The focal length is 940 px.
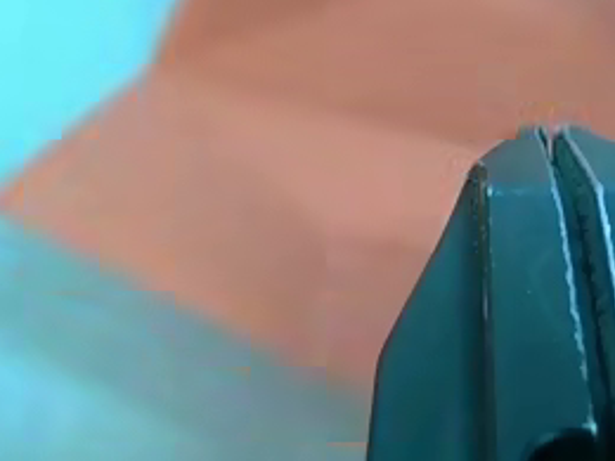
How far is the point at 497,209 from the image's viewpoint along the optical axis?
0.229 ft

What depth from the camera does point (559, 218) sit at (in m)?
0.069

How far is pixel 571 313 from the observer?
0.205ft

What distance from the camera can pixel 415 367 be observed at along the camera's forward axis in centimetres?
6.6

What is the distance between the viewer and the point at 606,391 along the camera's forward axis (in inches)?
2.33

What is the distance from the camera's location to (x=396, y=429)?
0.063 meters

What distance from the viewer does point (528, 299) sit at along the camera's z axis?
0.209ft

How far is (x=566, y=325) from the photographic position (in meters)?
0.062
